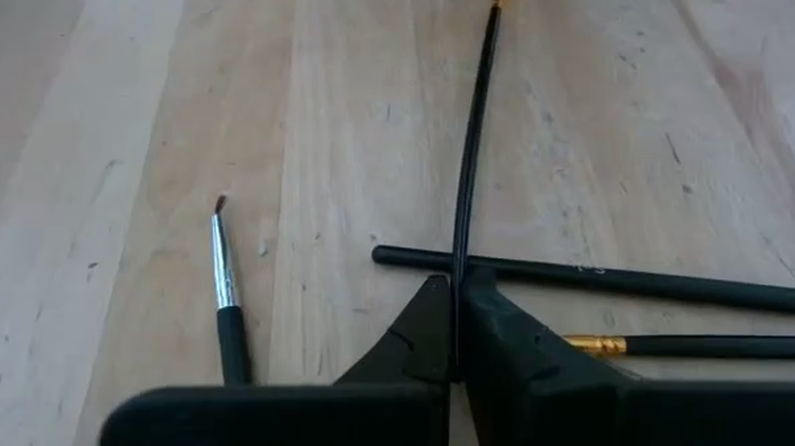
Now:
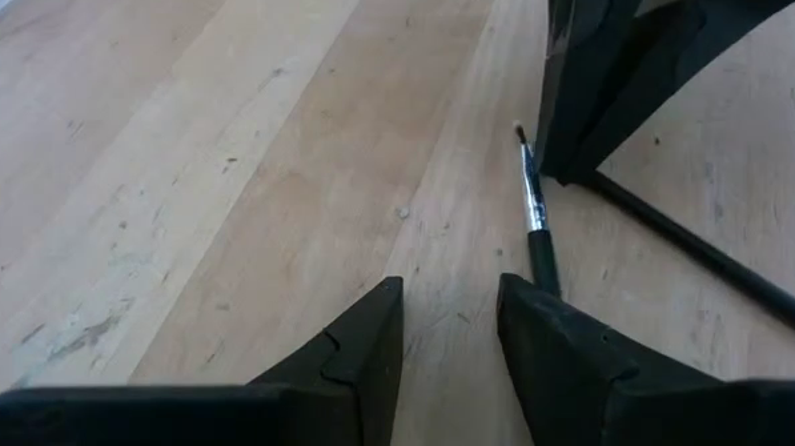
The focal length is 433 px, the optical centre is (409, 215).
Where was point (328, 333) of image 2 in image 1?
on the gripper
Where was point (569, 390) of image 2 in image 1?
on the gripper
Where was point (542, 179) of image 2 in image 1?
moved
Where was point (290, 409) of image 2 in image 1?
on the gripper
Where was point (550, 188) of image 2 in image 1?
moved
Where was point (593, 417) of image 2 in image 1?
on the gripper
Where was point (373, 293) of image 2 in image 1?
on the gripper
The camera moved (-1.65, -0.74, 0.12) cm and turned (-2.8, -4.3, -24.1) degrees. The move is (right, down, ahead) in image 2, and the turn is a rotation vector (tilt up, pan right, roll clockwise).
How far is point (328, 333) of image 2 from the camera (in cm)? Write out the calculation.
Same point in image 1: it moves with the camera, so can't triangulate
Depth ≈ 7.4 cm
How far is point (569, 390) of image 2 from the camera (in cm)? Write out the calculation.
Same point in image 1: it moves with the camera, so can't triangulate
Depth ≈ 7.0 cm
